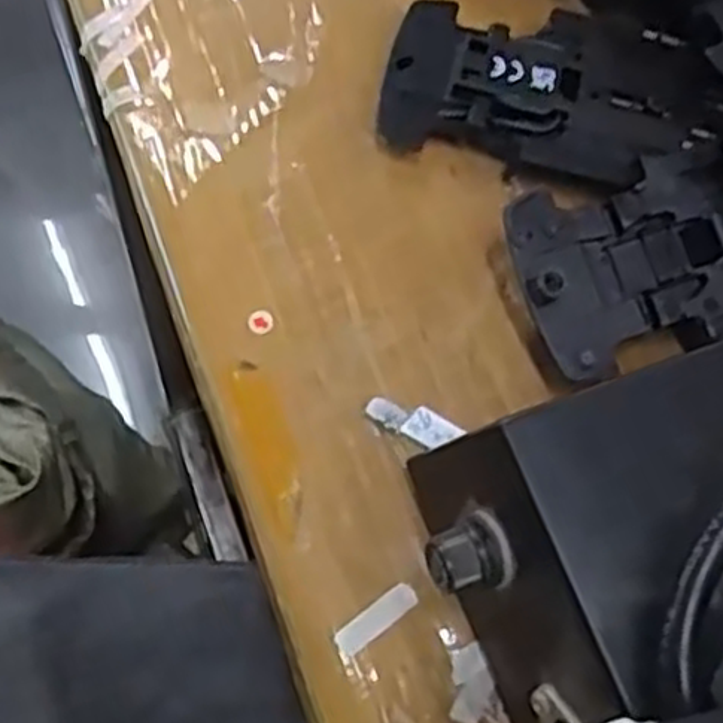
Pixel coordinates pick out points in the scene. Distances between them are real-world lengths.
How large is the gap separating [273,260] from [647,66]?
108 mm

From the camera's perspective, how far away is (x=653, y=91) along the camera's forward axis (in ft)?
0.861

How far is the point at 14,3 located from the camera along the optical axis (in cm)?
121.5

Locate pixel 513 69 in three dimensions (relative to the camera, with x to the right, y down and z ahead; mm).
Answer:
(38, -73, 260)

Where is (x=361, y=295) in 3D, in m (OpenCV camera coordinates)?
(0.000, -0.016, 0.249)

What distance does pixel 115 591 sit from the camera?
1.361ft

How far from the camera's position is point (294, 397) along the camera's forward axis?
0.781 feet

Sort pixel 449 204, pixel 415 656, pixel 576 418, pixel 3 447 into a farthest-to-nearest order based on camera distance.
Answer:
pixel 3 447
pixel 449 204
pixel 415 656
pixel 576 418

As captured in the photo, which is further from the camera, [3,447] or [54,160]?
[54,160]

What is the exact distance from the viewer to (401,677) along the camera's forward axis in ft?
0.700

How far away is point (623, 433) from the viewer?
0.604 ft

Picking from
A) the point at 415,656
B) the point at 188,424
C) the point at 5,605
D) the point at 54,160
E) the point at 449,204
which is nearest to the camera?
the point at 415,656

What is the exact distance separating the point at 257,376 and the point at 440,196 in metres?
0.069

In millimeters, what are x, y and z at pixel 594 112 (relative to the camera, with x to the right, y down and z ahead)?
(58, -62, 258)

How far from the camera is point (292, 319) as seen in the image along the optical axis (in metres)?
0.247

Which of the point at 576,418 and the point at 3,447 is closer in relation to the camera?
the point at 576,418

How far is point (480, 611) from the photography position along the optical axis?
217 millimetres

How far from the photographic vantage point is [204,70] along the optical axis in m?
0.272

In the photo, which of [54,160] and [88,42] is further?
[54,160]

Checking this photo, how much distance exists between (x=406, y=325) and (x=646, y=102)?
8.4cm

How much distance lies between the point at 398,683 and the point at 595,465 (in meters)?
0.068

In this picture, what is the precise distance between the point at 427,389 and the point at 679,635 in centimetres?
9.8

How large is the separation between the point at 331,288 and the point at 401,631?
0.086 m
